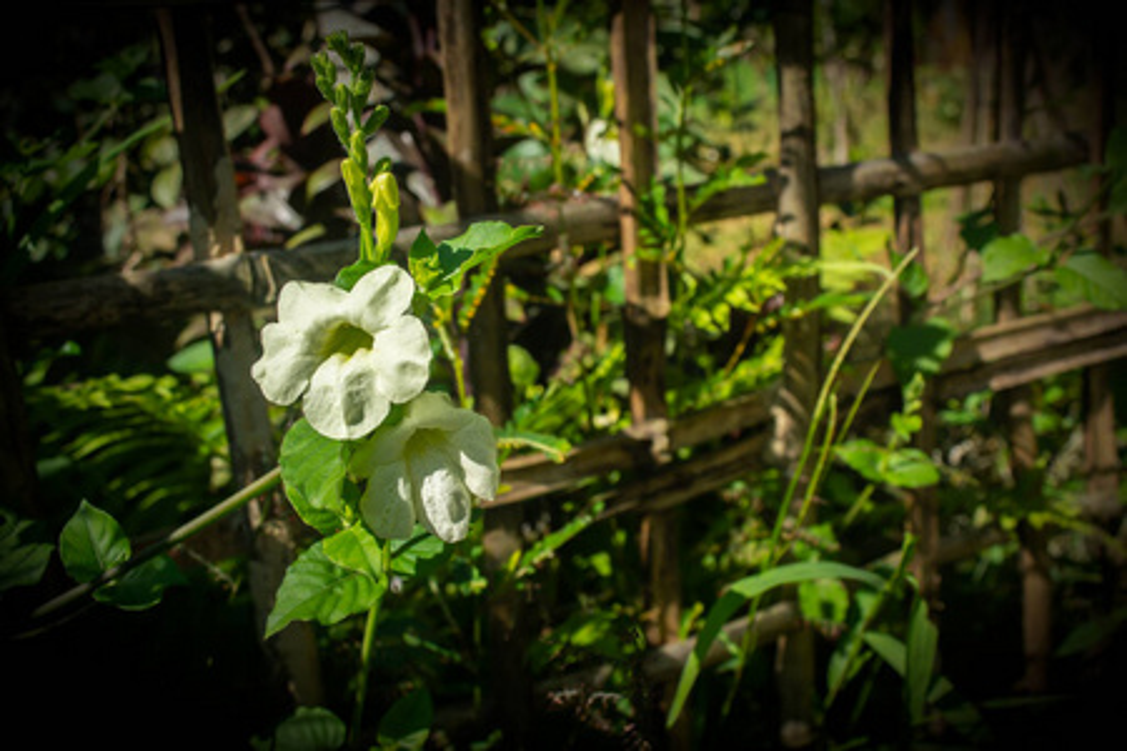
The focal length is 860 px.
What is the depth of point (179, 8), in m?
0.34
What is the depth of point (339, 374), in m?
0.23
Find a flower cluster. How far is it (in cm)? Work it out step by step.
Position in the image: (364, 391)
Edges: (296, 281), (467, 531)
Size in the image = √((467 − 296)² + (531 − 281)²) = 303 px
Physical size ≈ 8.4 cm
Depth = focal length × physical size / size in the image = 860 × 8.4 / 303 = 23.8 cm
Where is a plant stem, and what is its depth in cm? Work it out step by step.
Position in the image: (166, 541)
Edges: (33, 619), (279, 476)
Size in the image = √((279 − 33)² + (619 − 476)²) = 285 px
Physical size ≈ 9.0 cm
Depth = focal length × physical size / size in the image = 860 × 9.0 / 285 = 27.2 cm
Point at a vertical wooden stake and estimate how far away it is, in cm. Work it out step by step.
Position in the image: (1103, 376)
Edges: (1103, 26), (1103, 551)
Size in the image = 551 − 26 = 525 px
Physical size ≈ 37.6 cm
Depth = focal length × physical size / size in the image = 860 × 37.6 / 525 = 61.6 cm
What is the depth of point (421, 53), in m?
0.50
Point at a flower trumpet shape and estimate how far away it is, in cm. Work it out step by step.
Position in the image: (346, 351)
Edges: (264, 394), (414, 316)
Size in the image = √((414 − 264)² + (394 − 316)²) = 169 px
Physical size ≈ 4.6 cm
Depth = focal length × physical size / size in the image = 860 × 4.6 / 169 = 23.4 cm
